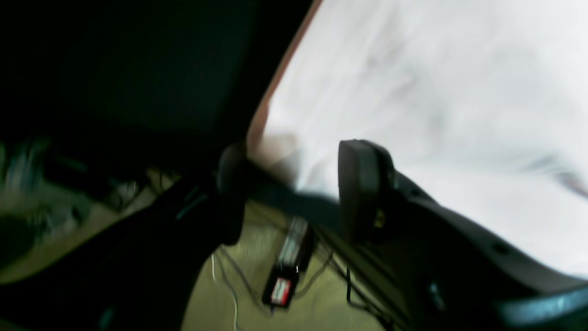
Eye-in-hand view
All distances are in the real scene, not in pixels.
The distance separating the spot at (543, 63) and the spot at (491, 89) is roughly 41 millimeters.
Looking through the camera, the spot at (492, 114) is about 165 millimeters away.
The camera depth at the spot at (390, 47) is 142 millimeters.
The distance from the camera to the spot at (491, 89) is 163 millimeters.
